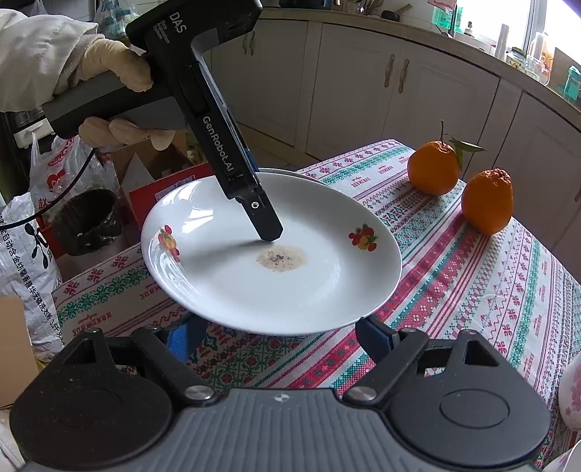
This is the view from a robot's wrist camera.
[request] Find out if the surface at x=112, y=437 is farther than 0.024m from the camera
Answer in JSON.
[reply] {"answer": true}
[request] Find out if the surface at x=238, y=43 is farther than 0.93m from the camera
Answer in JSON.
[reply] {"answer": true}
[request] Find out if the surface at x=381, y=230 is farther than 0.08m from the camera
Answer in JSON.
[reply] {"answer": true}
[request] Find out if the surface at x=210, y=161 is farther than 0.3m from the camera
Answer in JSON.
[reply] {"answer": false}
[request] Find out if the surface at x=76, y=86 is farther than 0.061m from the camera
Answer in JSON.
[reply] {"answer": true}
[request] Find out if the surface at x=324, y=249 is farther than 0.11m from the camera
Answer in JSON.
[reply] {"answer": true}
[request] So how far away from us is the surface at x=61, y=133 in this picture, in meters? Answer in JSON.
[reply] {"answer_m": 0.157}
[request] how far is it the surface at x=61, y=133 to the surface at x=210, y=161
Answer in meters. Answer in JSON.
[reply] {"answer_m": 0.151}
